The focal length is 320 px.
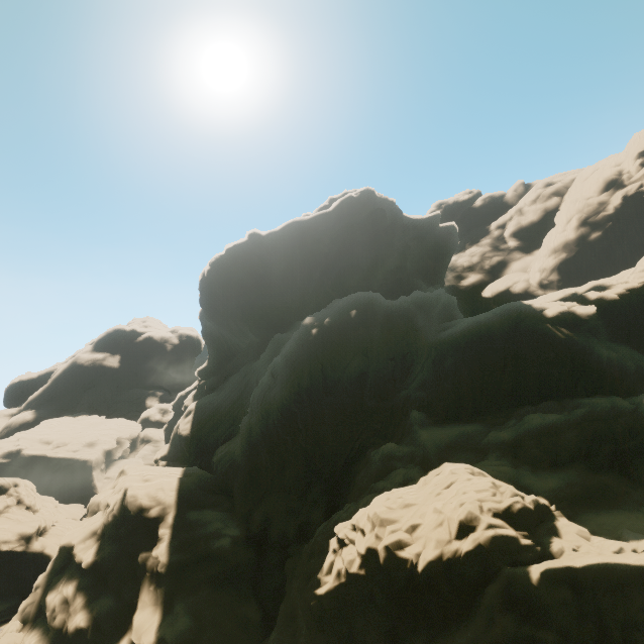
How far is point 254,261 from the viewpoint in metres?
53.4

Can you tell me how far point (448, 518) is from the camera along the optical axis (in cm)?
1482

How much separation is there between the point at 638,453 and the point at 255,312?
148 ft

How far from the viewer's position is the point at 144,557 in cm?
2781

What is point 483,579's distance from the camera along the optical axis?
1347cm

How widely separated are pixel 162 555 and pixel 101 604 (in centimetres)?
524

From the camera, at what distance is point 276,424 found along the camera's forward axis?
100 feet

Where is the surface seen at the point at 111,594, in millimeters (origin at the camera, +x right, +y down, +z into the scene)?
(-17376, 22449, 26685)

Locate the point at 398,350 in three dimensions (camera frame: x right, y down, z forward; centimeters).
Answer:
(729, 274, 3091)

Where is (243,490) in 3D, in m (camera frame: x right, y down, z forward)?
(-8.10, 17.40, 33.48)

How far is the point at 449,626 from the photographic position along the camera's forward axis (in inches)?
539

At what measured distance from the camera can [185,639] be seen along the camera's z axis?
22.0 meters

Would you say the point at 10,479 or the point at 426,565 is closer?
the point at 426,565

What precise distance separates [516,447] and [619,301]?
19.6 meters

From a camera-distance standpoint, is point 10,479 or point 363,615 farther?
point 10,479

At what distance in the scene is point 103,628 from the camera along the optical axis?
24592mm

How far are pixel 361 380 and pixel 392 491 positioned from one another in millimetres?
14294

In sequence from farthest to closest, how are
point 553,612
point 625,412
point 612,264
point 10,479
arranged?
point 612,264
point 10,479
point 625,412
point 553,612

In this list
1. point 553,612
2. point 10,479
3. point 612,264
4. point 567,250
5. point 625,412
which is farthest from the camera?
point 567,250

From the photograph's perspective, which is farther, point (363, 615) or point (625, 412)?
point (625, 412)

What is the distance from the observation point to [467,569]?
1337cm

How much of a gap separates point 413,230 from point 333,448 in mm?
42958

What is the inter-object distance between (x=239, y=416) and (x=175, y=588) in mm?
20582
